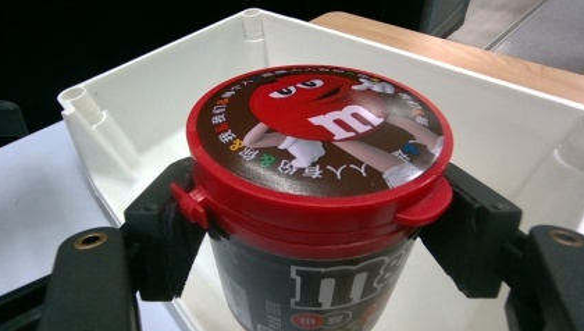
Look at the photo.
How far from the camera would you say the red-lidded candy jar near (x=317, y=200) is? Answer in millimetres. 54 mm.
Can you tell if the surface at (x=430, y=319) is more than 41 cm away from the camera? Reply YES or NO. NO.
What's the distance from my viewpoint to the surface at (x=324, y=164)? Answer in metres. 0.062 m.
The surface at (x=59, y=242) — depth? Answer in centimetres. 22.8 cm.
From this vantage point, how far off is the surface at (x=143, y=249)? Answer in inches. 2.7 in.
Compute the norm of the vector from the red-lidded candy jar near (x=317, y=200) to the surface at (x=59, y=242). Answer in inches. 10.1 in.
